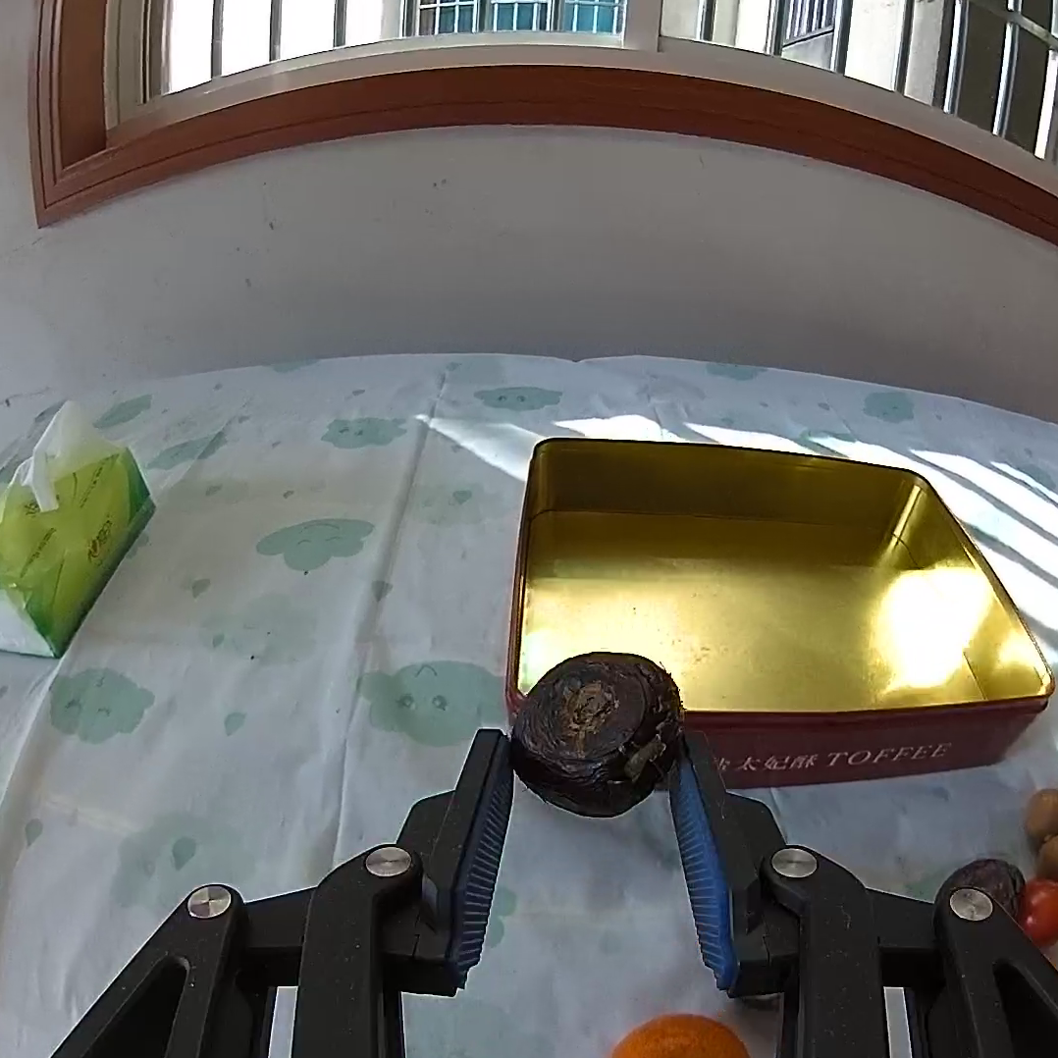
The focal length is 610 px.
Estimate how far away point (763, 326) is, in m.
0.625
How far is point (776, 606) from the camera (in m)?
0.304
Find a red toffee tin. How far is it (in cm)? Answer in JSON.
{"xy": [831, 761], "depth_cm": 21.4}
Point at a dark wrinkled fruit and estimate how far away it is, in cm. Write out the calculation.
Pixel: (598, 733)
Edge pixels: (511, 735), (683, 735)
Span in the image = 683 - 511 = 172 px
True span ≈ 3.4 cm
Depth = focal length × true span / span in the image = 610 × 3.4 / 172 = 12.1 cm
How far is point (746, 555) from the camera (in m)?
0.330
